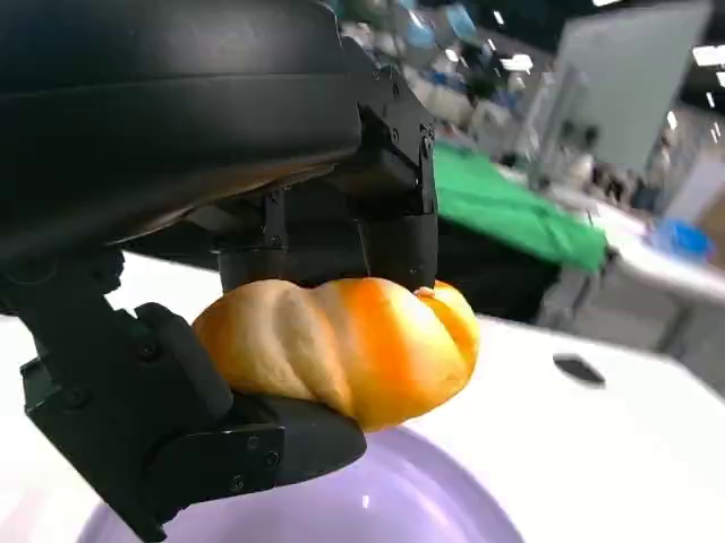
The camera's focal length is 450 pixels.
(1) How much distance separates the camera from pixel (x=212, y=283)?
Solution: 43.3cm
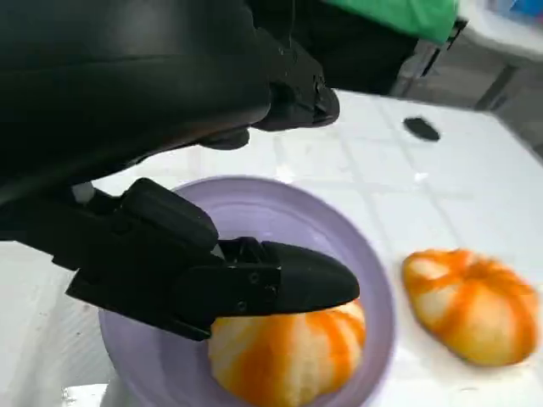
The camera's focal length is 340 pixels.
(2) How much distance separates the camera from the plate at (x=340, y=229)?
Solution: 28.7cm
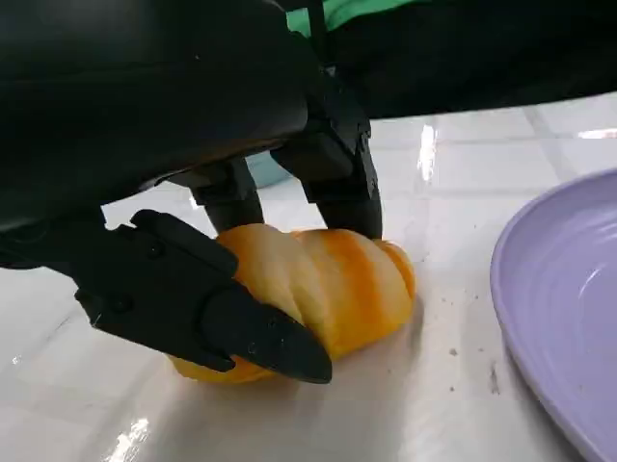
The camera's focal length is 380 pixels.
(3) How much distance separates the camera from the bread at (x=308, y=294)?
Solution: 12.2cm
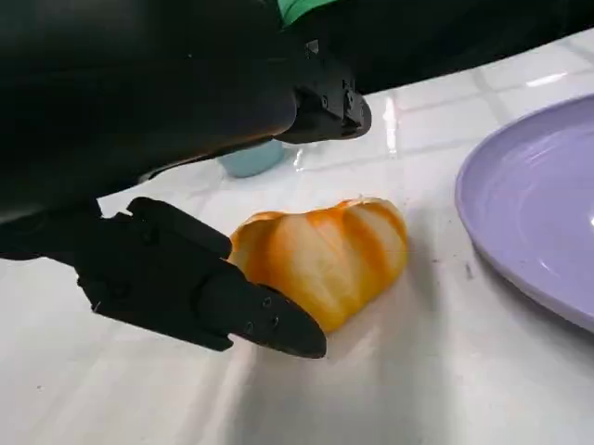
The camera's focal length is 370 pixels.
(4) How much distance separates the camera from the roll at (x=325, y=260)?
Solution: 16.7cm
